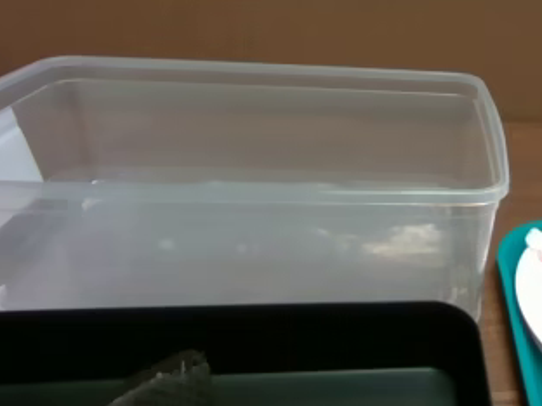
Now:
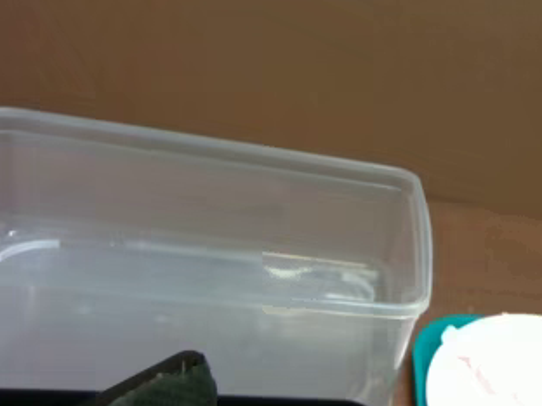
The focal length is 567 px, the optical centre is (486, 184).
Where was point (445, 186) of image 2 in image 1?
[511, 104]
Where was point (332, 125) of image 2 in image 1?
[388, 52]
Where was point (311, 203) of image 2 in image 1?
[375, 123]
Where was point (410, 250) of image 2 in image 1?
[483, 148]
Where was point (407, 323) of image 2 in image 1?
[487, 212]
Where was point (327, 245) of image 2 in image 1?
[397, 167]
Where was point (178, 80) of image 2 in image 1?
[229, 25]
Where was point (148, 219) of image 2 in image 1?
[218, 158]
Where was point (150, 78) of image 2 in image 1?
[203, 27]
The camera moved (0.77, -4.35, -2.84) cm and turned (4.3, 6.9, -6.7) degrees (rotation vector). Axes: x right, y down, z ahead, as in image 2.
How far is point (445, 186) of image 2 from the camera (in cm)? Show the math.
Same point in image 1: (511, 104)
Lens distortion: small
With the camera's turn undone = (511, 104) rotated by (-4.3, -6.9, 6.7) degrees = (449, 146)
Parallax in y = 146 - 186 = -40 px
Pixels from centre = 146 - 184 = -38 px
Depth = (focal length · move down - pixels from centre · move ahead) / parallax = (567 · (-4.35) - (-38) · (-2.84)) / (-40) = (-2466.45 - 107.92) / (-40) = -2574.37 / (-40) = 64.4 cm
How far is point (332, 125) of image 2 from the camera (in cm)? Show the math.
Same point in image 1: (388, 52)
Lens distortion: small
With the camera's turn undone = (388, 52) rotated by (-4.3, -6.9, 6.7) degrees = (332, 79)
Parallax in y = 79 - 125 = -46 px
Pixels from centre = 79 - 184 = -105 px
Depth = (focal length · move down - pixels from centre · move ahead) / parallax = (567 · (-4.35) - (-105) · (-2.84)) / (-46) = (-2466.45 - 298.2) / (-46) = -2764.65 / (-46) = 60.1 cm
